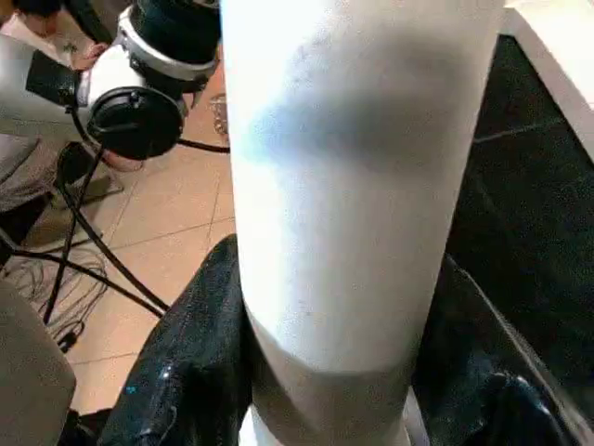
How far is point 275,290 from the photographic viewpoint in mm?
65

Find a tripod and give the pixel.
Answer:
(83, 269)

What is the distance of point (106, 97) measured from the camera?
261 millimetres

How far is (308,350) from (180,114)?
0.26 m

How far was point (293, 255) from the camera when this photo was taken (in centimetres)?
6.1

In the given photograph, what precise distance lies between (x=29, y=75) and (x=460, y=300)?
1.041ft

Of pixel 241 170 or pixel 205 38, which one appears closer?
pixel 241 170

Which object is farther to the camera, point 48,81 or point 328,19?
point 48,81

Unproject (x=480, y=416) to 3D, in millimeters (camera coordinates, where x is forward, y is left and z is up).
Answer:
(63, -32, -34)

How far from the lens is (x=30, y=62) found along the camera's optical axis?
10.37 inches

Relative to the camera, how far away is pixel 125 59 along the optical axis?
0.26m

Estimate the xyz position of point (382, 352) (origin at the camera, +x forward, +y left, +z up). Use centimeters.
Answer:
(7.0, -1.7, -2.5)

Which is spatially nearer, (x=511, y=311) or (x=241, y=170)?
(x=241, y=170)

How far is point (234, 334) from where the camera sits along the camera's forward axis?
6.6cm

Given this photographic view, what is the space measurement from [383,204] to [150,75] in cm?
25.4

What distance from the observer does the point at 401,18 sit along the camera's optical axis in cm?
4.5

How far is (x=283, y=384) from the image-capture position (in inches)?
2.93
